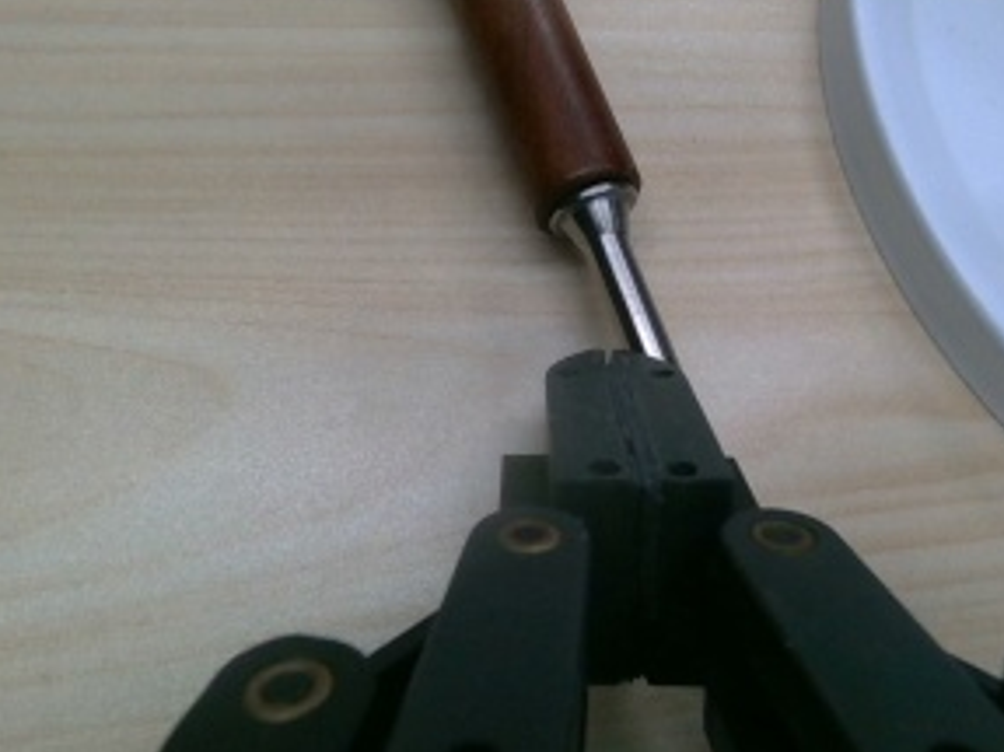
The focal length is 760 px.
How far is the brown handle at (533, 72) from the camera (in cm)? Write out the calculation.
Actual size ≈ 1.5 cm
Endpoints: (496, 86), (584, 53)
Apparent size = √((584 − 496)² + (86 − 53)²) = 94 px
Distance = focal length × actual size / apparent size = 760 × 1.5 / 94 = 12.1 cm
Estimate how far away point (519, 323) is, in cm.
12.1
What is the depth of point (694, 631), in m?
0.077
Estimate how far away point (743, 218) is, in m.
0.130
